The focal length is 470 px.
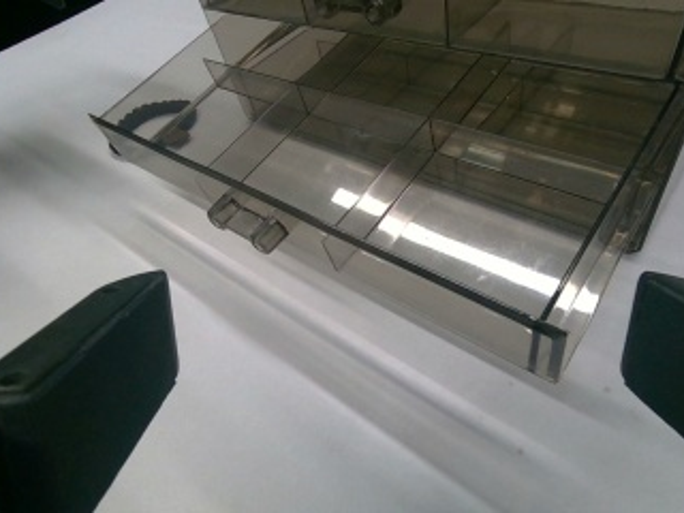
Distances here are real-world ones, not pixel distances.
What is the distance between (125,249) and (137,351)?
18.9 centimetres

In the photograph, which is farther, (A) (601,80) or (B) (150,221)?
(B) (150,221)

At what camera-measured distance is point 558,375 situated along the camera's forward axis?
0.397 feet

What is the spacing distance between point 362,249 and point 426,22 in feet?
0.304

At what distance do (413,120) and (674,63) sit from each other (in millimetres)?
102

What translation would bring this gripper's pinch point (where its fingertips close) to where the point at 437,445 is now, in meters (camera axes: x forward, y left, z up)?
(0.038, -0.019, -0.055)

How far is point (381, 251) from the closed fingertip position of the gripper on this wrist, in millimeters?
23

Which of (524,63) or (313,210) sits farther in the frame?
(313,210)

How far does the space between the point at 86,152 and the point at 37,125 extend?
0.083 metres

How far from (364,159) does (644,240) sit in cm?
13.7

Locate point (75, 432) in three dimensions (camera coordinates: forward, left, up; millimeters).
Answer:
(62, 35, -23)

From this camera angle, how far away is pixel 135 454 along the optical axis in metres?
0.171

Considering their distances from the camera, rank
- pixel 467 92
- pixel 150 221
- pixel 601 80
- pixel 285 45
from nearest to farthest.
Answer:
pixel 601 80 < pixel 467 92 < pixel 285 45 < pixel 150 221

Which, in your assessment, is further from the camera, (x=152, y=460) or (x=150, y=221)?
(x=150, y=221)

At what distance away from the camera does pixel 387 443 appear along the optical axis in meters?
0.154

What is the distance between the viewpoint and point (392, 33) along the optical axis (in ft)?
0.595

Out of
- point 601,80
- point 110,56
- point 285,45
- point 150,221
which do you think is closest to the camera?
point 601,80

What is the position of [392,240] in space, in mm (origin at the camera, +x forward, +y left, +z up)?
(212, -23, 7)

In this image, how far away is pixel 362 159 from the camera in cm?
25.3

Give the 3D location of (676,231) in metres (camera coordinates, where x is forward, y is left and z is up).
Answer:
(0.183, -0.136, 0.010)

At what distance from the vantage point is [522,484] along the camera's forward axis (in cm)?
13.7

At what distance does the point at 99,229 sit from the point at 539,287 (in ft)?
0.756

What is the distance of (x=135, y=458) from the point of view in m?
0.170

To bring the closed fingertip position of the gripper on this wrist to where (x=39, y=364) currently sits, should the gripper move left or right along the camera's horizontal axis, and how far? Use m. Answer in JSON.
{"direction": "left", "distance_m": 0.051}

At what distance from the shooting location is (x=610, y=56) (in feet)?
0.446

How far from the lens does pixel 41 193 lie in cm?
30.0

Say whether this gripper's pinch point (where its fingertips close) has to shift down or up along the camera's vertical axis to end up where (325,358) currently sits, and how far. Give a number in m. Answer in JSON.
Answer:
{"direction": "down", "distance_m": 0.033}
